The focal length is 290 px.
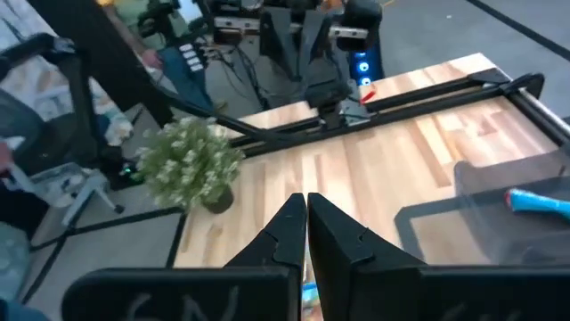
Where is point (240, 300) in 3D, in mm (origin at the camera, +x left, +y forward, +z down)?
(5, 34, 17)

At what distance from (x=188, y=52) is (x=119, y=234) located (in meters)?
1.289

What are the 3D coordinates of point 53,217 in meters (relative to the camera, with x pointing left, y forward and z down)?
(1.855, 2.323, 0.480)

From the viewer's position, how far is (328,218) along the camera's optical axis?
8.3 centimetres

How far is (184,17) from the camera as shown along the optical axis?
5.775ft

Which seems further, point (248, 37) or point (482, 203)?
point (482, 203)

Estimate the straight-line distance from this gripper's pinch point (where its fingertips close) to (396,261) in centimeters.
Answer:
5.1

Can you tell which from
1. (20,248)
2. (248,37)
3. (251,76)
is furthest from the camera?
(20,248)

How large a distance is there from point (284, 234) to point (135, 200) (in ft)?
7.821

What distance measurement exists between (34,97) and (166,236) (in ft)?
4.927

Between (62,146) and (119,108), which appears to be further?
(119,108)

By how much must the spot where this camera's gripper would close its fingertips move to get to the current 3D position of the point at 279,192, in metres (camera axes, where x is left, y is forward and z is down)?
(0.018, 0.512, 0.054)

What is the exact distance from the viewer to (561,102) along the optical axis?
162.1 centimetres

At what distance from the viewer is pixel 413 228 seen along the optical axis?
0.471 meters

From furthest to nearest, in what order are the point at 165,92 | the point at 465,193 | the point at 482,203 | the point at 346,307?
the point at 165,92, the point at 482,203, the point at 465,193, the point at 346,307

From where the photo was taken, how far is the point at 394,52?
8.389 ft

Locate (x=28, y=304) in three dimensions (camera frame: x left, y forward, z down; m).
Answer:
(1.547, 1.752, 0.894)

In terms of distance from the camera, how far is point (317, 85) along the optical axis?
1.990 ft

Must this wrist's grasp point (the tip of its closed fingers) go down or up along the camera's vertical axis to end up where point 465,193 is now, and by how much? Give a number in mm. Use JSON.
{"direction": "down", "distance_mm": 34}

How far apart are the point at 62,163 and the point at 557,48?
3.338 metres

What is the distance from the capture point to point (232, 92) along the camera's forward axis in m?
2.634

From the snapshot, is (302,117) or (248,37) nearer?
(248,37)

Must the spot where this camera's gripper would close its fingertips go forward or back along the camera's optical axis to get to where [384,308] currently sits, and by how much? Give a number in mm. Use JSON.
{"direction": "back", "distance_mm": 61}

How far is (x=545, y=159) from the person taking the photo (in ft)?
1.429

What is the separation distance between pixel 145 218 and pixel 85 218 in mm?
607

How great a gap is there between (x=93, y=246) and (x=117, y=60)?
6.161 ft

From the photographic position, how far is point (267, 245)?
6.7cm
